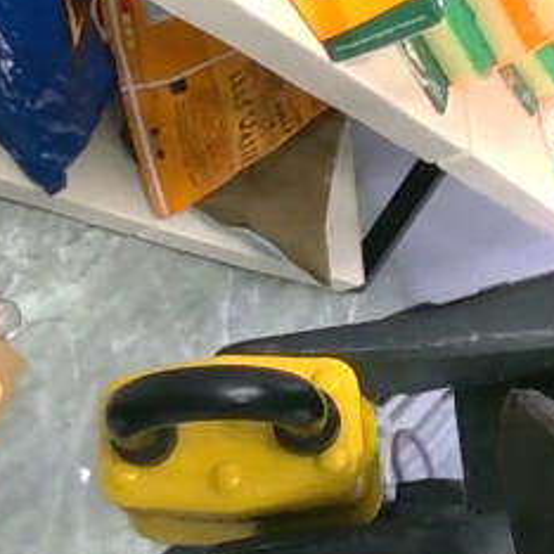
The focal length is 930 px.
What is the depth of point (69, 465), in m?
0.519
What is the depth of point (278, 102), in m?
0.612
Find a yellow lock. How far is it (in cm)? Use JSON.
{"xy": [223, 451], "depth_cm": 15.3}
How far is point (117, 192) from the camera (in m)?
0.542
